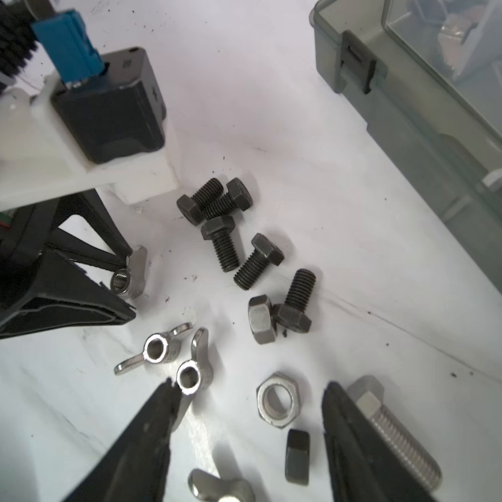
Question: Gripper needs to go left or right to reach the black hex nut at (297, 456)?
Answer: Should be right.

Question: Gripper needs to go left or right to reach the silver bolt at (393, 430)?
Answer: Should be right.

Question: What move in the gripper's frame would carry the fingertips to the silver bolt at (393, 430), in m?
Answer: Using the gripper's own axes, the move from the fingertips to the silver bolt at (393, 430) is 0.074 metres to the right, 0.054 metres down and 0.021 metres forward.

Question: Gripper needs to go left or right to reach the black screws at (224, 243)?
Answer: Should be left.

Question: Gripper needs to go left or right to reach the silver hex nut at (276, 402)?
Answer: Should be right.

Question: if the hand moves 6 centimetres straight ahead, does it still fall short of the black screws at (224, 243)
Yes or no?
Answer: Yes

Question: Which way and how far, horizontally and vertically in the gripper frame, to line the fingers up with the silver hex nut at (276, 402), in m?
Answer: Go 0.019 metres to the right and 0.071 metres down.

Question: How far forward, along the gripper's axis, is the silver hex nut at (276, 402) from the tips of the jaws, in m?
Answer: Roughly 0.047 metres ahead of the tips.

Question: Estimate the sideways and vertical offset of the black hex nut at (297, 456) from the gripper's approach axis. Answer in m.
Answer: The sideways and vertical offset from the gripper's axis to the black hex nut at (297, 456) is 0.027 metres to the right and 0.069 metres down.

